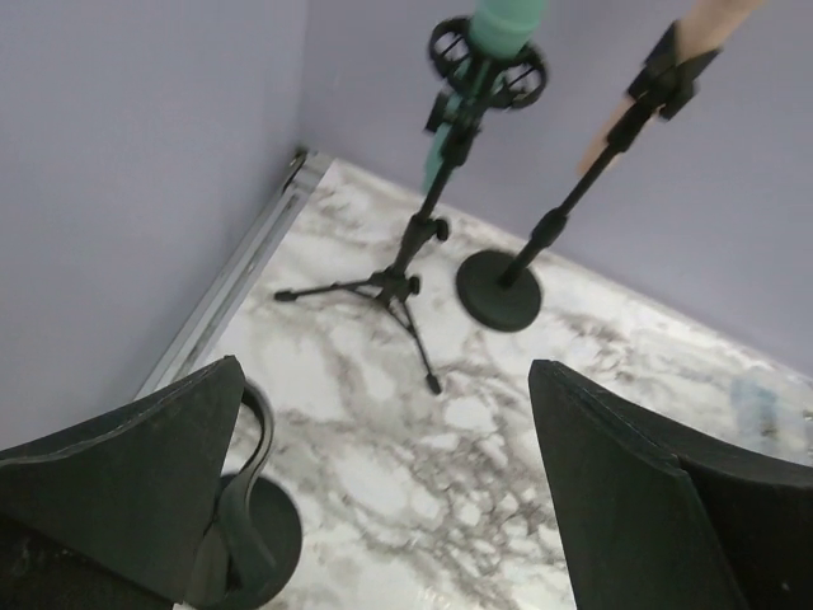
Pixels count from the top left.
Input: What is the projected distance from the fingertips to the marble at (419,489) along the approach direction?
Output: 9.2 centimetres
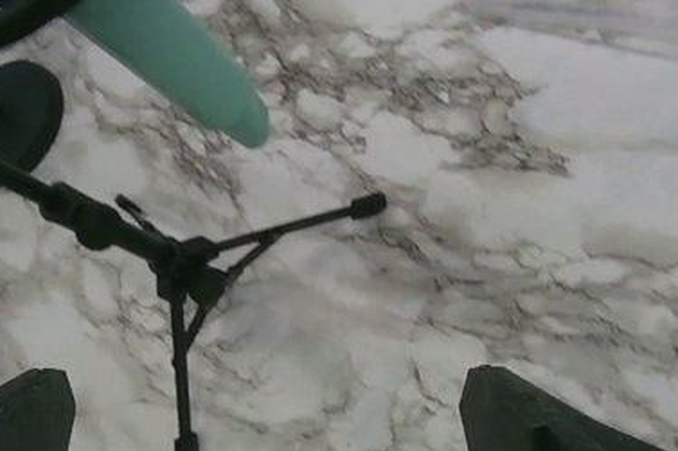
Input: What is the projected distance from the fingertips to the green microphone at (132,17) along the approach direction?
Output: 14.6 centimetres
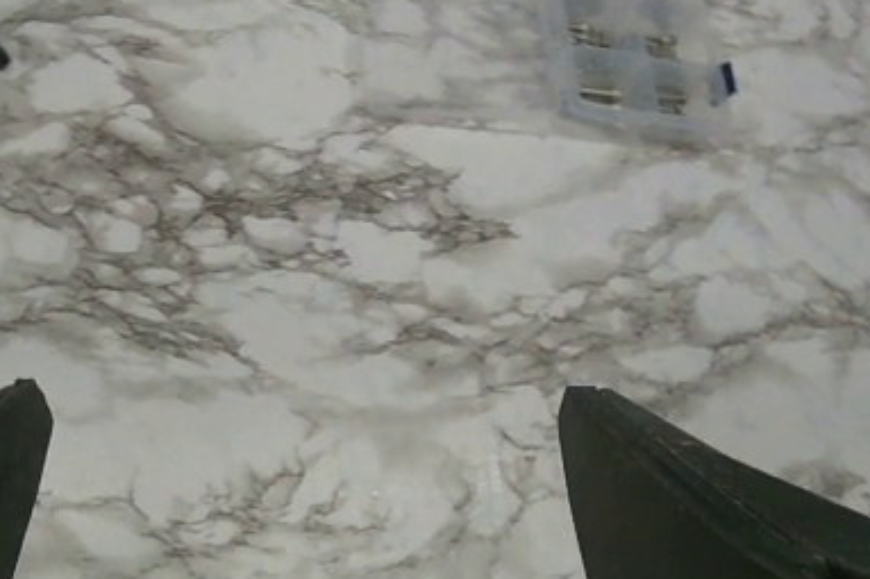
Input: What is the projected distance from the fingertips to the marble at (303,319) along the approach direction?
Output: 24.7 centimetres
